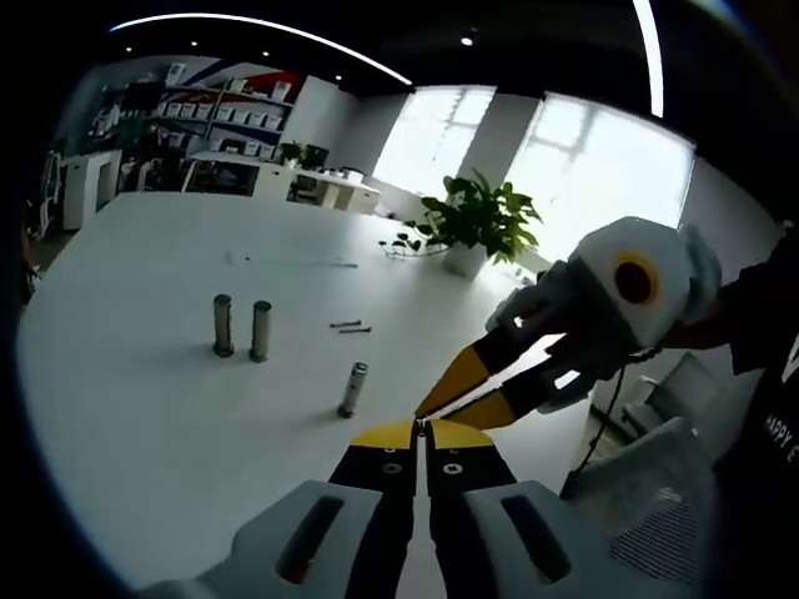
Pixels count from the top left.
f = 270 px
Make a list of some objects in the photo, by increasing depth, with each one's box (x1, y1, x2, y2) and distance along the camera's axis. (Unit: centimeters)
silver metal cylinder: [337, 362, 368, 418], 21.3 cm
silver metal cylinder: [213, 295, 233, 357], 21.9 cm
silver metal cylinder: [250, 301, 272, 363], 24.1 cm
green potted plant: [381, 170, 541, 278], 79.0 cm
white desk: [182, 152, 381, 213], 222.5 cm
white cabinet: [253, 163, 295, 201], 224.1 cm
green potted plant: [278, 141, 307, 168], 251.0 cm
black computer monitor: [302, 145, 330, 170], 298.5 cm
white cabinet: [335, 188, 380, 215], 303.3 cm
gray chair: [288, 176, 320, 205], 363.1 cm

